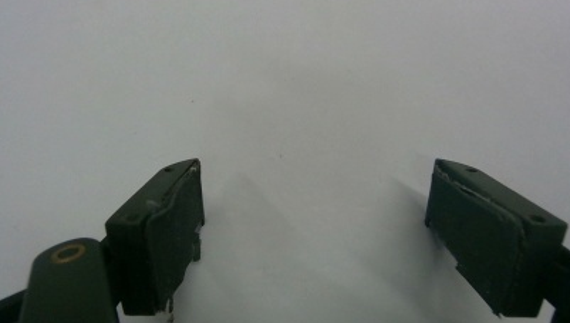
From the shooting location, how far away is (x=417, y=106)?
0.453 ft

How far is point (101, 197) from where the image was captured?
11.7 centimetres

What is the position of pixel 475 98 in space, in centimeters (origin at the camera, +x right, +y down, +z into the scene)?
(8.8, -2.9, 14.1)

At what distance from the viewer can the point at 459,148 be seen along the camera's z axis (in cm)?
12.8

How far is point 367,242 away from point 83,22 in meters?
0.17

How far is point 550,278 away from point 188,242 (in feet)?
0.27

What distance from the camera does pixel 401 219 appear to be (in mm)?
114

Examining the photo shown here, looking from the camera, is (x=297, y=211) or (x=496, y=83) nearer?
(x=297, y=211)

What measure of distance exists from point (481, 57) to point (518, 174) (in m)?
0.07

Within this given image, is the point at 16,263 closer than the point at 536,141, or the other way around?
the point at 16,263

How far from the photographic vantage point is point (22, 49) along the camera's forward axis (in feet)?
0.49

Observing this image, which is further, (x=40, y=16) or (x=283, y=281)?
(x=40, y=16)

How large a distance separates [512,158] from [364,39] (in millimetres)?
87

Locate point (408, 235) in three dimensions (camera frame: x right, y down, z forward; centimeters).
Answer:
(4.5, 2.7, 11.2)

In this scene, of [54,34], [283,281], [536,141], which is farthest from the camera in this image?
[54,34]

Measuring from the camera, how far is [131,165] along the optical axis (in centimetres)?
12.3

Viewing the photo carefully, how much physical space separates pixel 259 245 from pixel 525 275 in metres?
0.07

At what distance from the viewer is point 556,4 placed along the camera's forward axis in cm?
17.3

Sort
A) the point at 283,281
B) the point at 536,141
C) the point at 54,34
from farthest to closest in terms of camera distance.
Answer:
the point at 54,34 > the point at 536,141 > the point at 283,281

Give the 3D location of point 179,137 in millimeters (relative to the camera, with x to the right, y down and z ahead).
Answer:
(-44, -10, 129)

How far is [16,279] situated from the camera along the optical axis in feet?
0.33

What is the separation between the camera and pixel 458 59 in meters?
0.15

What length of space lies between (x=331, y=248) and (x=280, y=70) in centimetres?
8.5
